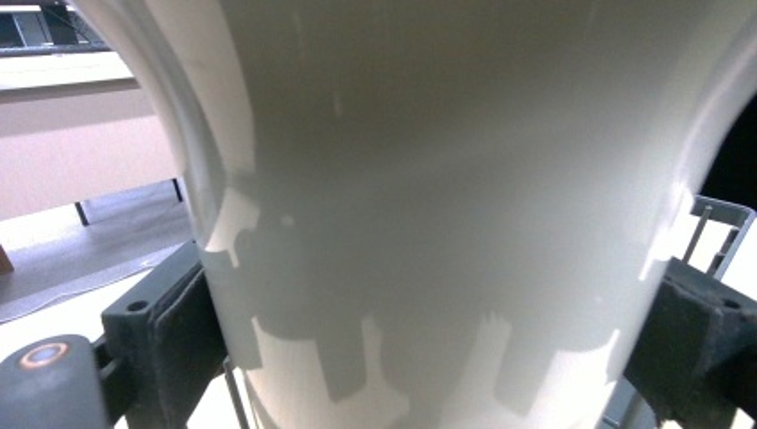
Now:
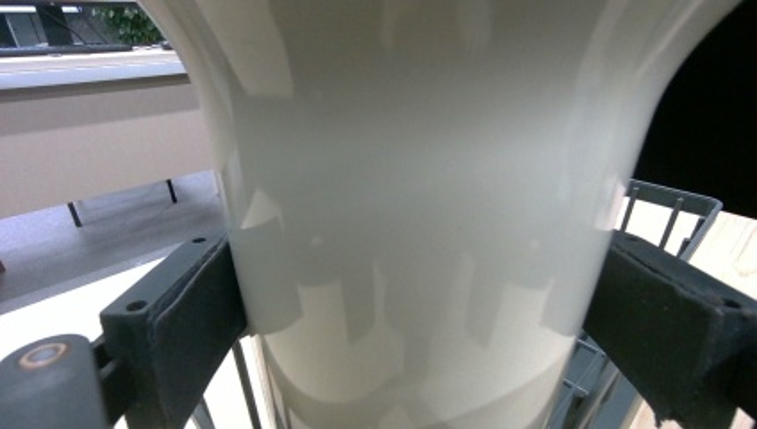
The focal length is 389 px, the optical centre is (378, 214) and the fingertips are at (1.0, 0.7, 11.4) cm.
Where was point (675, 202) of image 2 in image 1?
[703, 211]
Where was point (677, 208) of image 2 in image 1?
[705, 217]
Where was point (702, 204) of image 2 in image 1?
[733, 213]
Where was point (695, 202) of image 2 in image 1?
[726, 211]
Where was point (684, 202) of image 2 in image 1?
[713, 211]
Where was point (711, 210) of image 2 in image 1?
[744, 220]
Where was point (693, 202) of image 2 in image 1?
[724, 211]
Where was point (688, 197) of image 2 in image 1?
[721, 206]
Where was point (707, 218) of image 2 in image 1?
[741, 230]
